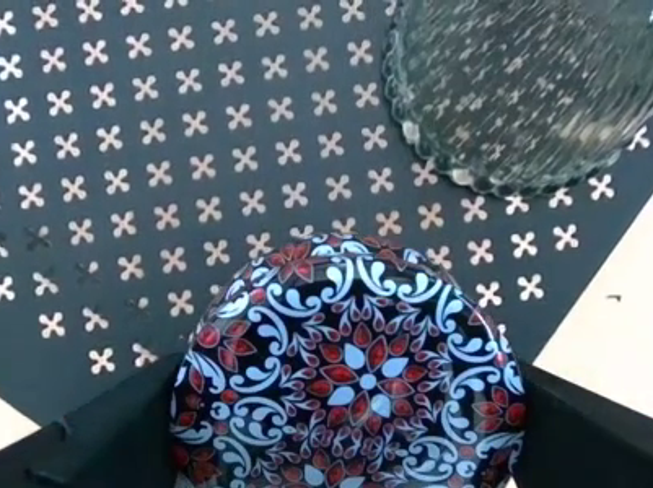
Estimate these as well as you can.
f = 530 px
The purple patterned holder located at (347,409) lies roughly 24 mm from the fingertips.
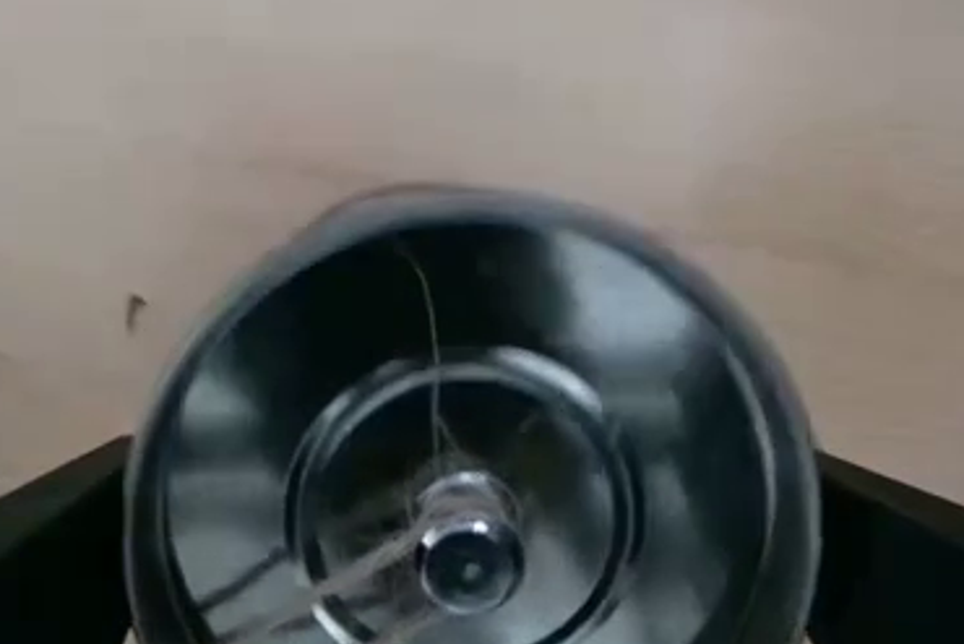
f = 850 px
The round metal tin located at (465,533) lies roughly 26 mm from the fingertips.
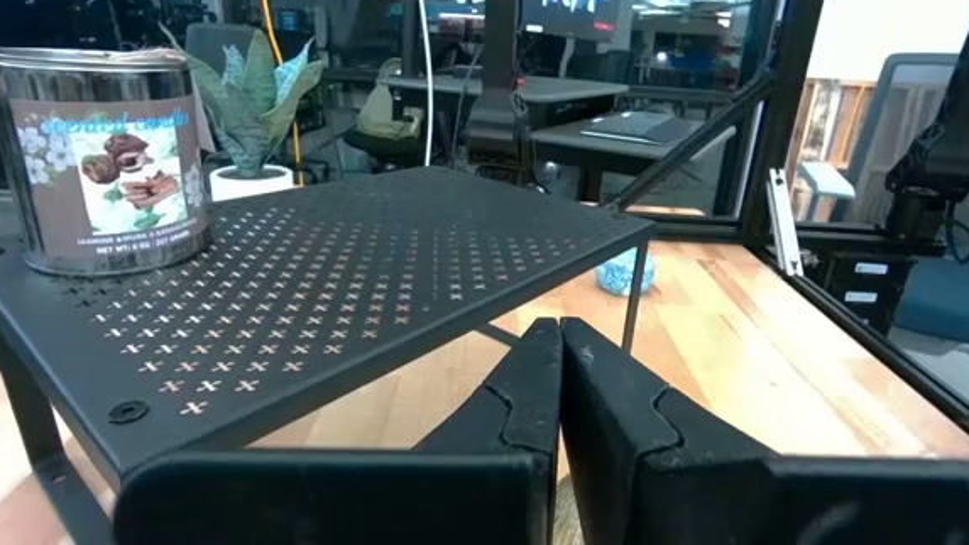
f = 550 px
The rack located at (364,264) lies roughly 182 mm from the fingertips.
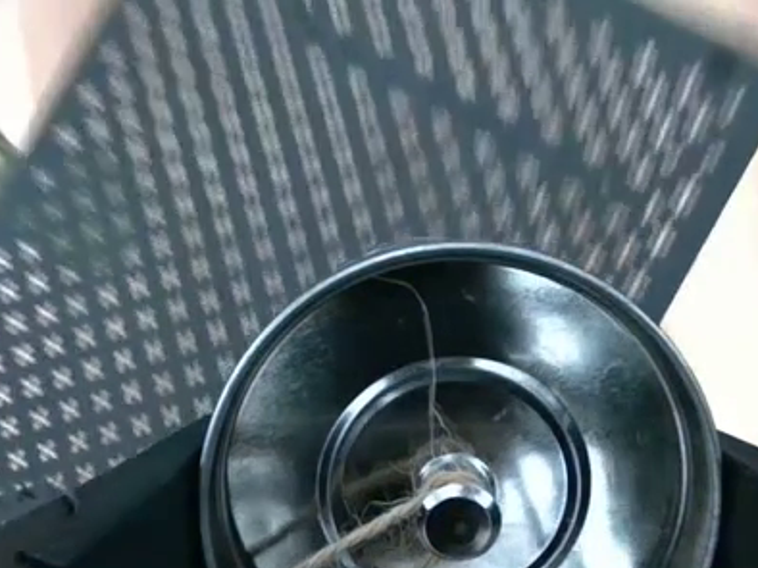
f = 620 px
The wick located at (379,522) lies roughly 26 mm from the fingertips.
